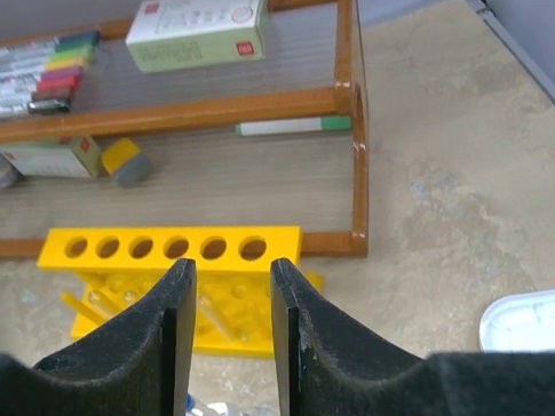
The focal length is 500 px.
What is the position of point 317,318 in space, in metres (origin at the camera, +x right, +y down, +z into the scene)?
(0.008, 0.021, 0.096)

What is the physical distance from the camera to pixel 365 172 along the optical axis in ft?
1.500

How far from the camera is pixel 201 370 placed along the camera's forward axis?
42.2 cm

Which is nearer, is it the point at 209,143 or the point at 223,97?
the point at 223,97

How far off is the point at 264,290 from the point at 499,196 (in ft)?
0.759

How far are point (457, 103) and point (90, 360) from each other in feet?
1.704

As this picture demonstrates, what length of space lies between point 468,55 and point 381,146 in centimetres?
15.5

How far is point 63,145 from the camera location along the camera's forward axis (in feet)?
1.690

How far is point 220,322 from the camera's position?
1.275ft

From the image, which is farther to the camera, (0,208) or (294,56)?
(0,208)

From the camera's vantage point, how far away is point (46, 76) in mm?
431

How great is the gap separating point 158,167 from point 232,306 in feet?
0.753

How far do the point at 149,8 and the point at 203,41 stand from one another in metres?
0.070

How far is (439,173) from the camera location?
48.3 centimetres

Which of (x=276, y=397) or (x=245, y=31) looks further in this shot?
(x=276, y=397)

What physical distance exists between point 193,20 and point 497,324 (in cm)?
32.9

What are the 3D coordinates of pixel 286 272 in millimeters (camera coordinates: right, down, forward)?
(2, 17, 129)

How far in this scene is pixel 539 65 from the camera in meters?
0.590

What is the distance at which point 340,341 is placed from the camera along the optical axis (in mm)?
85

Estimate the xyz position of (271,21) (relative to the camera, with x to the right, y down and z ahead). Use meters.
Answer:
(-0.005, -0.154, 0.409)

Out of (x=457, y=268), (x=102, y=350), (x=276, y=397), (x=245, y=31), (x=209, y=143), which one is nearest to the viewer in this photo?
(x=102, y=350)

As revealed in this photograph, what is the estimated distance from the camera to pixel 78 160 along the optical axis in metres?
0.527

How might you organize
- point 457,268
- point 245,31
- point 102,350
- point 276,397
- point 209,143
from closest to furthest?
point 102,350, point 245,31, point 276,397, point 457,268, point 209,143
